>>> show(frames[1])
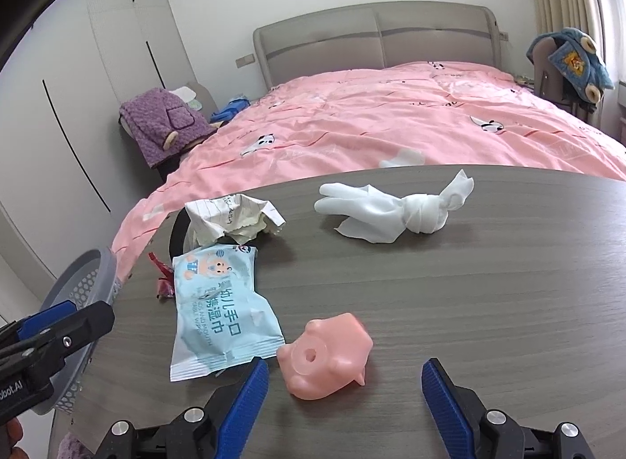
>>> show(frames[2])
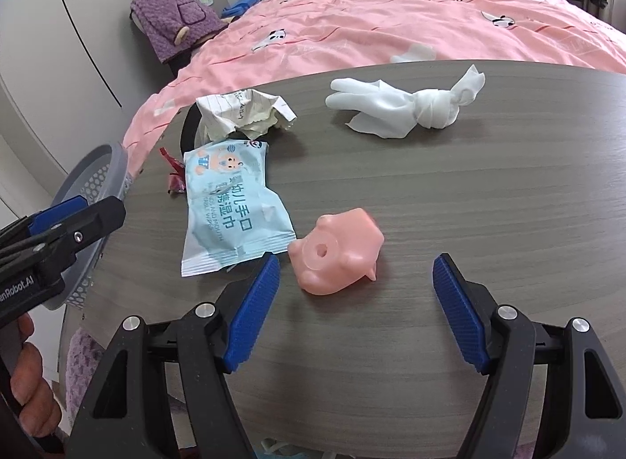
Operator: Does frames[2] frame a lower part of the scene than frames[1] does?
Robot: yes
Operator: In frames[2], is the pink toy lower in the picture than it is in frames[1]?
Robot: no
